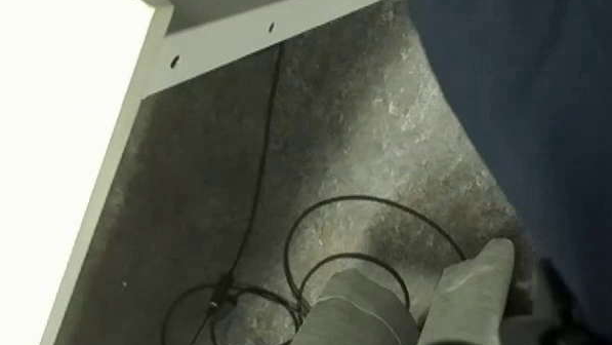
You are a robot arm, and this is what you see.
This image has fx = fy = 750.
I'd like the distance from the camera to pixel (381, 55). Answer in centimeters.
approximately 127.7 cm
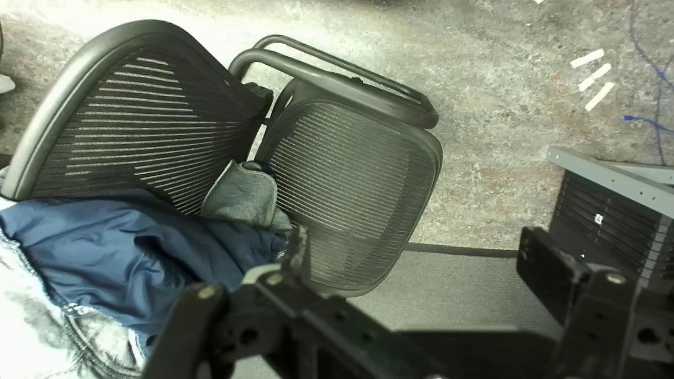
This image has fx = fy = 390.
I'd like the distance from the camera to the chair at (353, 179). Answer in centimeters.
approximately 97.6 cm
